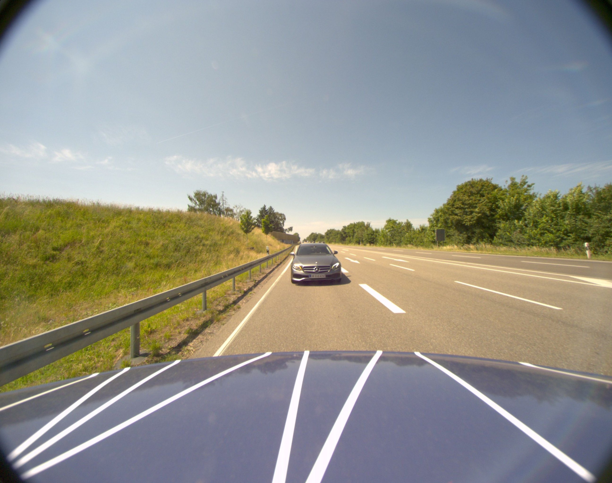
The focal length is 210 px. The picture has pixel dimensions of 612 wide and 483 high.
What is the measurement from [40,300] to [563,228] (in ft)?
119

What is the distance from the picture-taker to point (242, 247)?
2739 centimetres

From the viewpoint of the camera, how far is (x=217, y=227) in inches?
1054

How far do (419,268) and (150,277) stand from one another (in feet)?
57.8

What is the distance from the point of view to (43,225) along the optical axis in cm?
1533

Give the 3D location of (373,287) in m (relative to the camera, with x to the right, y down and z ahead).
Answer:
(2.34, 1.52, 7.57)

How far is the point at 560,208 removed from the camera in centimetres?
1826

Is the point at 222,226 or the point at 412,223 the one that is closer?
the point at 222,226

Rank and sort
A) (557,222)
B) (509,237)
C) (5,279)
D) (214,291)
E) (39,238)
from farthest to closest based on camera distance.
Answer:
(509,237) → (557,222) → (39,238) → (5,279) → (214,291)

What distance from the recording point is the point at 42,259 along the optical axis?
13281 millimetres

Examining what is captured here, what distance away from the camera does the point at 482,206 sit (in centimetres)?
2442

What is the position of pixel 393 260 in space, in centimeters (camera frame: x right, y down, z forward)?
(674, 131, 1671)

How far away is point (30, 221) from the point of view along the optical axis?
1548 centimetres

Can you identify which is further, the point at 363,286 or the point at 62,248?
the point at 62,248

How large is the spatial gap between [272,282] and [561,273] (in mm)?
12687

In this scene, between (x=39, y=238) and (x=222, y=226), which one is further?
(x=222, y=226)

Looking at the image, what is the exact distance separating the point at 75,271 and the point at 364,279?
17.3m

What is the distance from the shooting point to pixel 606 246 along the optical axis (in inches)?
594

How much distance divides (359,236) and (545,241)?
56.5m

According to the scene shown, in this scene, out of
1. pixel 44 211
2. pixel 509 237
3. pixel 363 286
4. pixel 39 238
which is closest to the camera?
pixel 363 286

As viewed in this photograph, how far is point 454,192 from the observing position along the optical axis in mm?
29218

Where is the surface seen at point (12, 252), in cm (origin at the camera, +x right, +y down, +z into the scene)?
(-1698, 48, 1240)

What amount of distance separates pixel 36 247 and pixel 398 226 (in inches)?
2031
